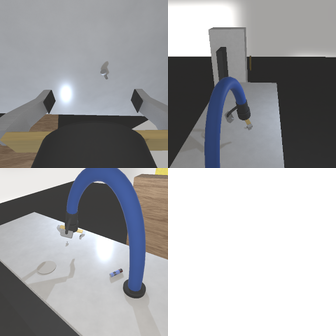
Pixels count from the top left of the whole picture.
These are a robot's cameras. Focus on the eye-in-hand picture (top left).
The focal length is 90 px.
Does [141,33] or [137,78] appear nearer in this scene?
[141,33]

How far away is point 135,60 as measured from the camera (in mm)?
182

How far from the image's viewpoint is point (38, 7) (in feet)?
0.357

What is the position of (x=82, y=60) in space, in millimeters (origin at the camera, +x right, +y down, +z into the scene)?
(-1, -45, 165)

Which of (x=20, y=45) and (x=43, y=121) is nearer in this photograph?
(x=20, y=45)

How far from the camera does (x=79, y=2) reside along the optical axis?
0.354ft

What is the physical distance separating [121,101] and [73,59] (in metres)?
0.246

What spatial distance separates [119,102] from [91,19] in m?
0.276

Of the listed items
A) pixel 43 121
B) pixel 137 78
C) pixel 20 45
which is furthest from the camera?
pixel 43 121

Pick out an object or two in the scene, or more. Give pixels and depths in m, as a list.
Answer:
- bolt (103, 73): 0.179 m

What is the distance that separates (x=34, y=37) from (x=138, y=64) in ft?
0.695

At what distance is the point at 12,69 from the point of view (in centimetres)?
16.2

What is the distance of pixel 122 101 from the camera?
311 millimetres

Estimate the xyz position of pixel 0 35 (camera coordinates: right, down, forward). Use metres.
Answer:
(-0.106, -0.063, 0.125)

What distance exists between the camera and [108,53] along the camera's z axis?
163mm

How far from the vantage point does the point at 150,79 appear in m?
0.241

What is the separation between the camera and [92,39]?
14.1cm

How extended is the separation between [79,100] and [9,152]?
1.171 metres
